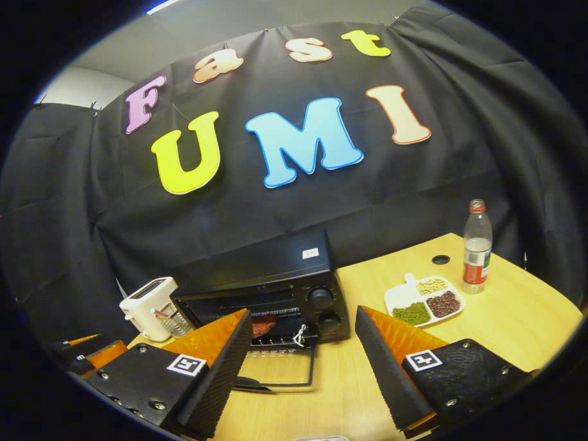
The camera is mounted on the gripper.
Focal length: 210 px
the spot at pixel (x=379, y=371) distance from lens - 0.07 meters
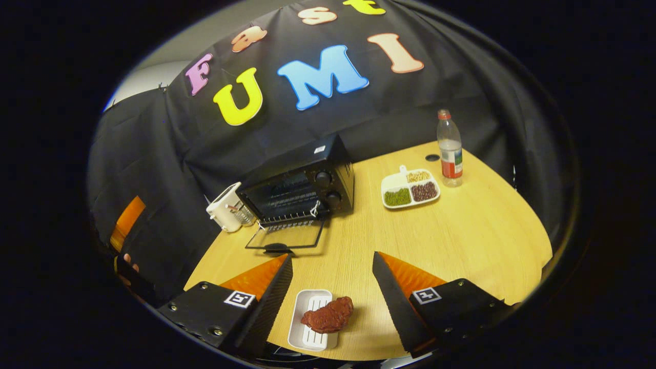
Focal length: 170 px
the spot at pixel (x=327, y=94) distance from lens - 0.54 meters
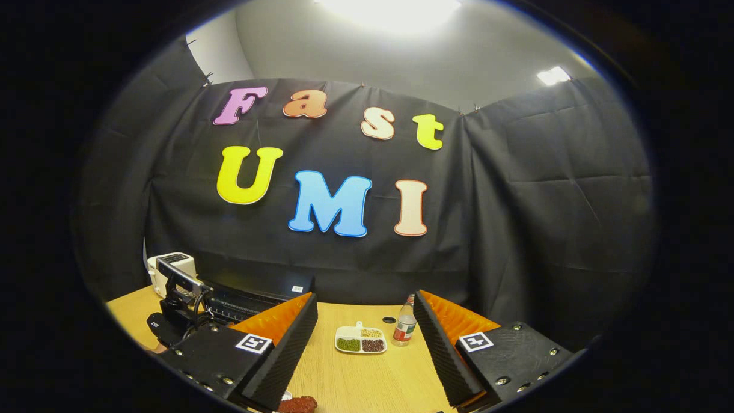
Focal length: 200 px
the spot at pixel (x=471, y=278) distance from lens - 0.76 meters
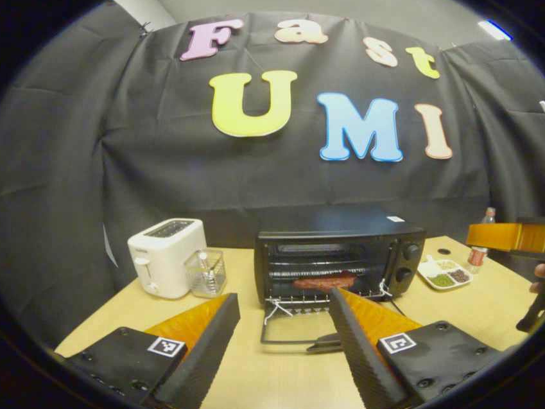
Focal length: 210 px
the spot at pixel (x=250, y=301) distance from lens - 0.46 meters
